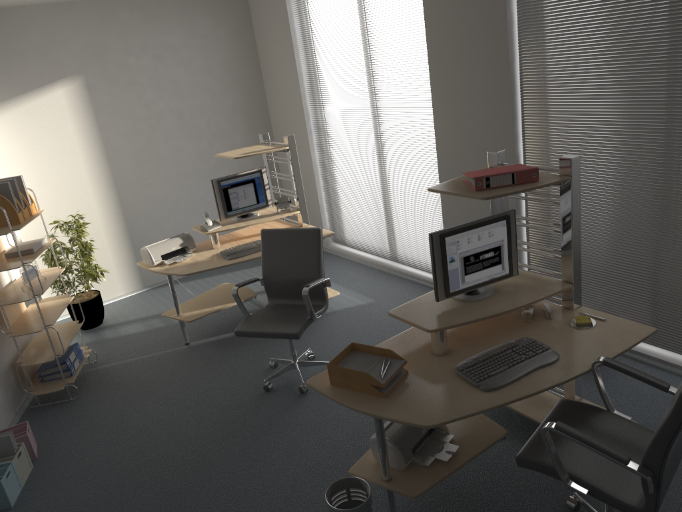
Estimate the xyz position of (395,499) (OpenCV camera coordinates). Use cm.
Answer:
(28, 127, 309)

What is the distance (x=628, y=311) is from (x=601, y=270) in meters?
0.32

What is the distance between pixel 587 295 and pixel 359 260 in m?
2.70

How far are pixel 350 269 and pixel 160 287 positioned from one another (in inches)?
85.3

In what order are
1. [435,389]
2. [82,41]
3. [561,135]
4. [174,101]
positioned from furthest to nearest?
[174,101] > [82,41] > [561,135] > [435,389]

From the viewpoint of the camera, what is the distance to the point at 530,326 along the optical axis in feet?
10.2

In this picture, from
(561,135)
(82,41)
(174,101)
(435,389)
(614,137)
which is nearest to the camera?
(435,389)

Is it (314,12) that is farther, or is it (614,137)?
(314,12)

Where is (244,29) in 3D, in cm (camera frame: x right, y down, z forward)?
(-109, -255, 666)

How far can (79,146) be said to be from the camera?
592cm

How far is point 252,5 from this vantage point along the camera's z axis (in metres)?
6.59

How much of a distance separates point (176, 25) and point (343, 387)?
4904 millimetres

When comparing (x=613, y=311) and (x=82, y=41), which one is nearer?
(x=613, y=311)

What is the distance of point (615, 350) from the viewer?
2.77 meters

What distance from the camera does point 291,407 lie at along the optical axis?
4.01 m

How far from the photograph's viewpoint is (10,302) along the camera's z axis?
4.21 m

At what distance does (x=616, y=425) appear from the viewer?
2584 millimetres

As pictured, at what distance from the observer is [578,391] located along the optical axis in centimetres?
338

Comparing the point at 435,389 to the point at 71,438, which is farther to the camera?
the point at 71,438

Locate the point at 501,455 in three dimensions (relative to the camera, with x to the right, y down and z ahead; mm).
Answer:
(890, 1104, 3281)

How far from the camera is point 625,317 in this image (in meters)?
4.02

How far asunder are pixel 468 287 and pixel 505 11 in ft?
6.68

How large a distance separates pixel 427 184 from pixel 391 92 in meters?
0.93
